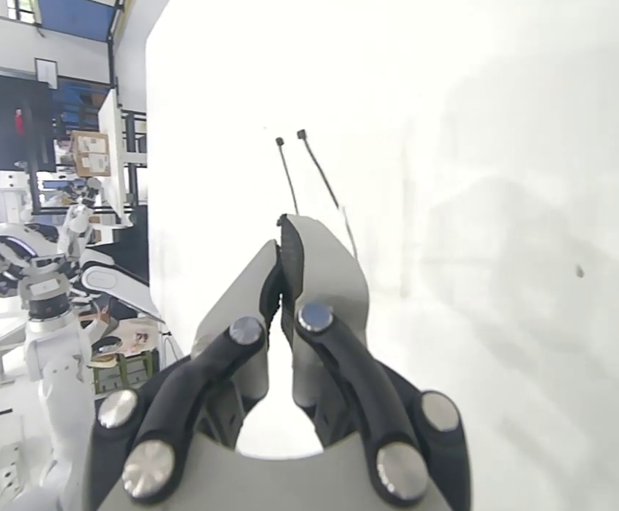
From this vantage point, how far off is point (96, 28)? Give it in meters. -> 3.416 m
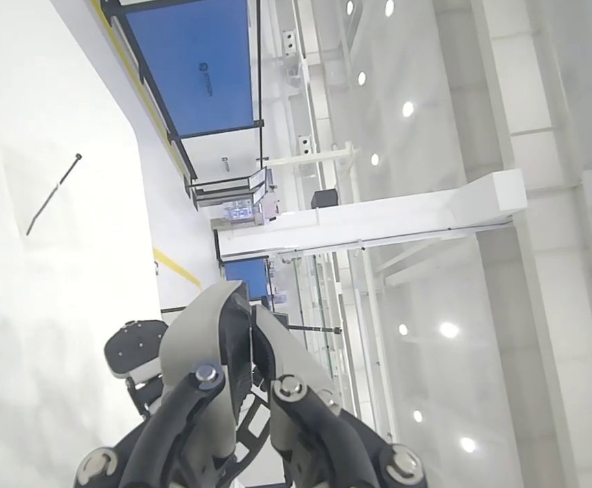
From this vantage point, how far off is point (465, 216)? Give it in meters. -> 3.502 m
